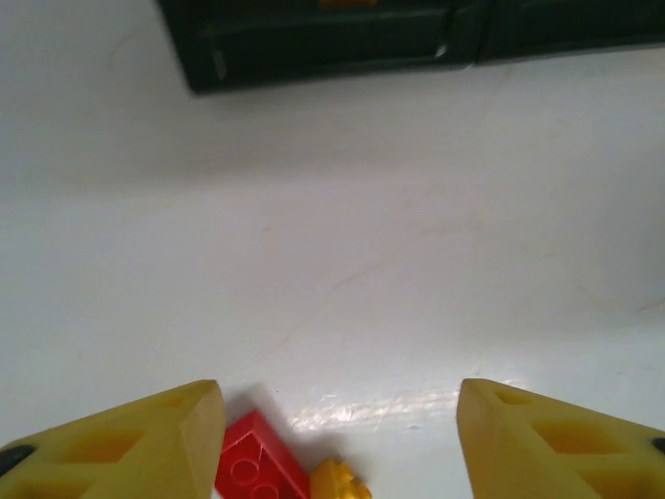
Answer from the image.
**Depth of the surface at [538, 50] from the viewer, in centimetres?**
roughly 17.4 centimetres

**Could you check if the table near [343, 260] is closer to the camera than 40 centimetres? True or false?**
true

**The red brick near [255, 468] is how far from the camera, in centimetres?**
roughly 18.9 centimetres

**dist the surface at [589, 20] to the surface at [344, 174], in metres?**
roughly 0.121 metres

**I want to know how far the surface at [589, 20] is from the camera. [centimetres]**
roughly 16.8 centimetres

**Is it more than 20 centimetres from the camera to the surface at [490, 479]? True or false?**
false

